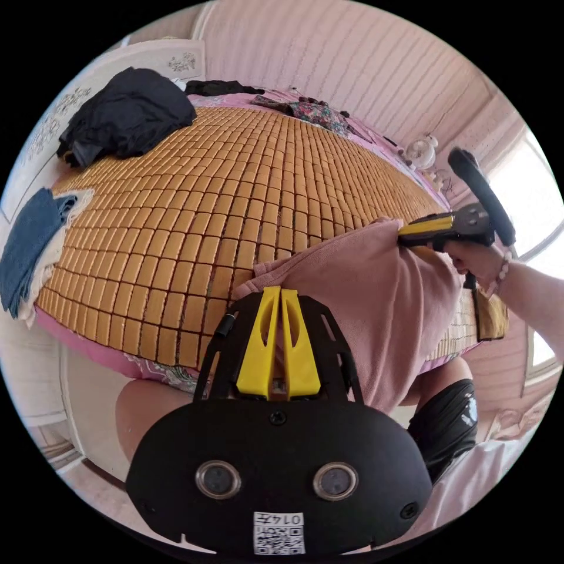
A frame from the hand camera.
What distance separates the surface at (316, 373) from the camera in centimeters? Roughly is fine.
7cm
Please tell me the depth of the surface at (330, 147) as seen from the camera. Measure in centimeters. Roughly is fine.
45cm
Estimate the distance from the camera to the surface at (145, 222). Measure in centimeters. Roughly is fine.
19cm
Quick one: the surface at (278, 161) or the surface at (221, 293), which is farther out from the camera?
The surface at (278, 161)
